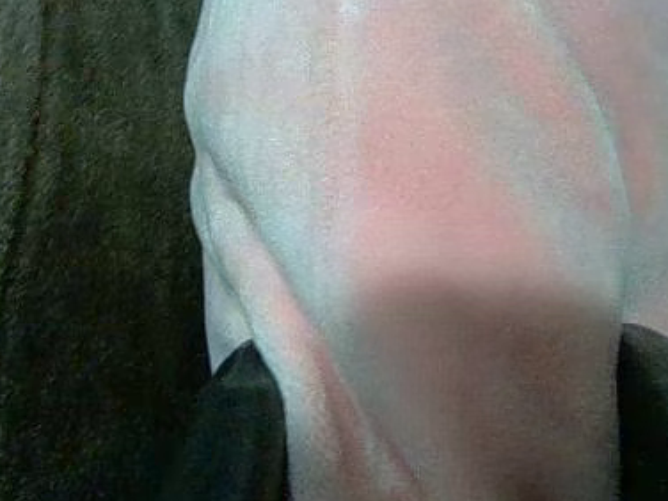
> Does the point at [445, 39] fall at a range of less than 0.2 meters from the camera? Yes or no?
yes
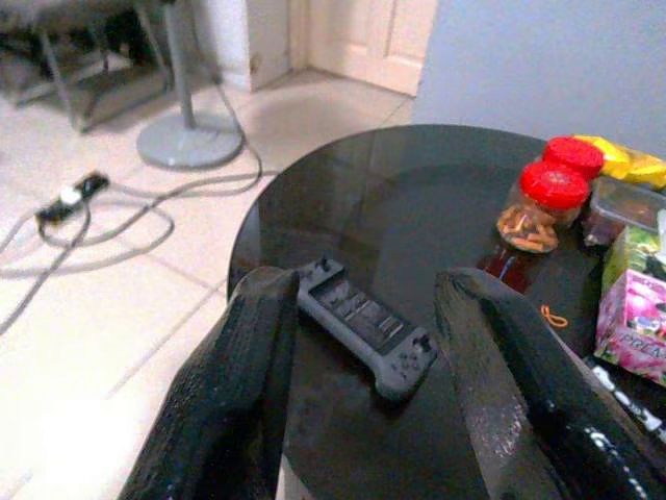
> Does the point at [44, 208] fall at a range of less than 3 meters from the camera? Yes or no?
yes
